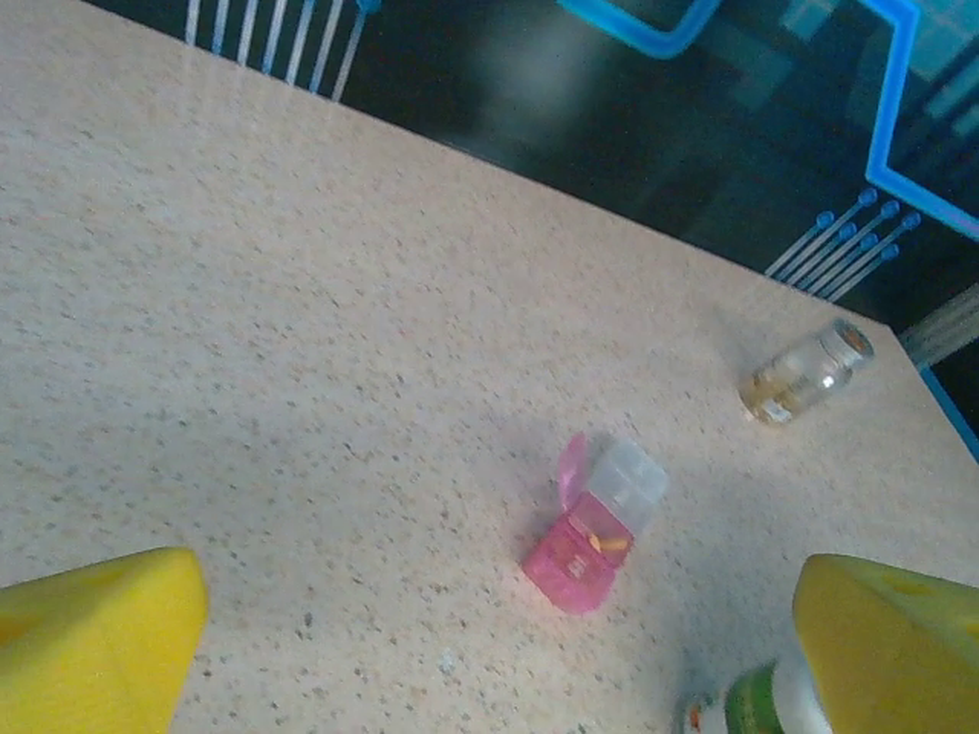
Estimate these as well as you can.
Suppose another picture is butted against this photo's left edge. Is the green label located at (750, 704) nearer that shared border than the opposite edge?
no

Suppose I mirror this picture across its vertical axis. Would the green label located at (750, 704) then appear on the right or left?
left

Assuming they are the same real size, which would fill more of this camera's frame, the bottle located at (814, 367) or the green label located at (750, 704)?
the green label

